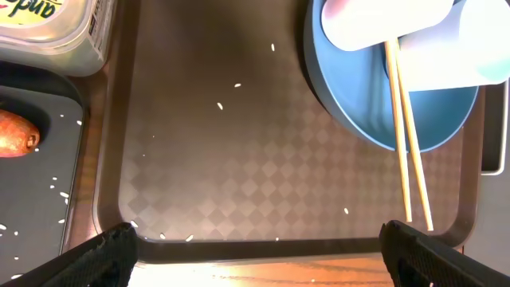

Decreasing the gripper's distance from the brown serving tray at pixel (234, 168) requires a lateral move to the left.
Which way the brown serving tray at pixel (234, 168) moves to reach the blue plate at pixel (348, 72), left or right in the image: right.
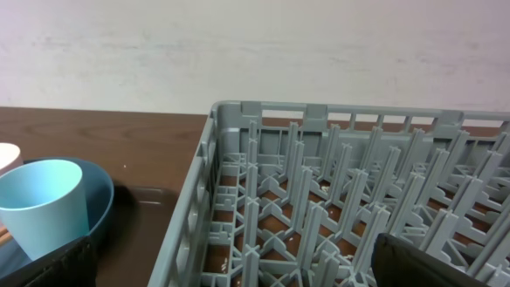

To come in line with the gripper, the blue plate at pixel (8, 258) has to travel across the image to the right.
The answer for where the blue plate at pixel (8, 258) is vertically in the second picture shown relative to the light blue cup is down.
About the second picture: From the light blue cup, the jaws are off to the right as seen in the photo.
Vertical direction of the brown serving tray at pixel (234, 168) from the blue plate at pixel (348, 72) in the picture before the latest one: down
